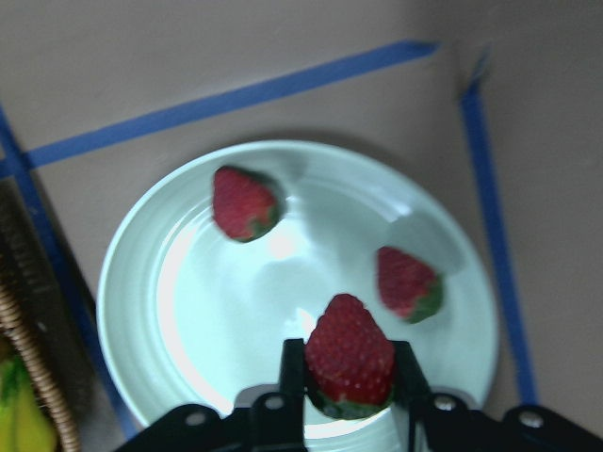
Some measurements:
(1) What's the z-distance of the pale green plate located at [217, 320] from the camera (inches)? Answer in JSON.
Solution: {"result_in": 9.6}
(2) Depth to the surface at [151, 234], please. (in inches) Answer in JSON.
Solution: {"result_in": 8.9}
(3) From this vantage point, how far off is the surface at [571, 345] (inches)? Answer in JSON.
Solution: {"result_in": 9.4}
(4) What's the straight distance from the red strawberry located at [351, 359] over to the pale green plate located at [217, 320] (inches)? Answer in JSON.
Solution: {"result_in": 5.0}
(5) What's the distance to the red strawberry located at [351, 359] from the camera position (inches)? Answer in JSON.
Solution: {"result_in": 5.4}
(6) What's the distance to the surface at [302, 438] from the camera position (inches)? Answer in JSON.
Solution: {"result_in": 3.5}
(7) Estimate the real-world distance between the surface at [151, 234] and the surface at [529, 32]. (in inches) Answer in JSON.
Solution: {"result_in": 8.1}
